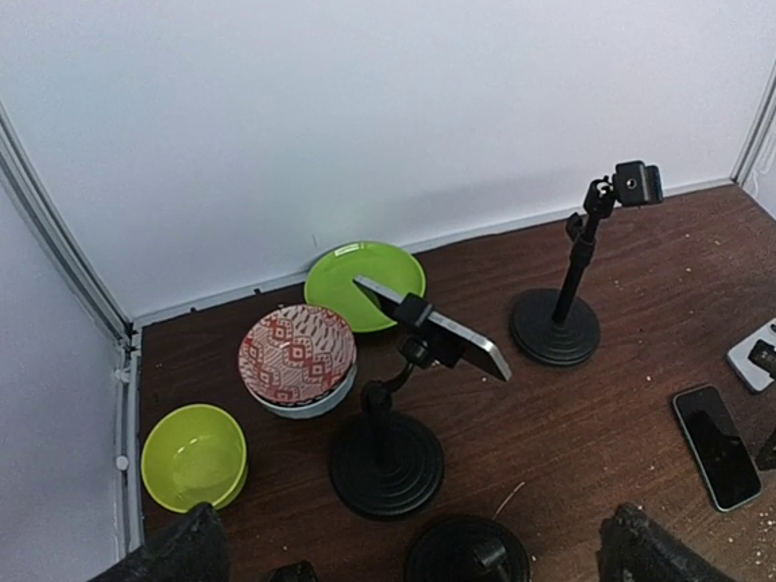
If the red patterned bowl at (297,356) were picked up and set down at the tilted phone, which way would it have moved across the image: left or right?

right

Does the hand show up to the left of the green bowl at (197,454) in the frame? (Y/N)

N.

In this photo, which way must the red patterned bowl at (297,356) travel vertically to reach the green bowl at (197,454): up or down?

down

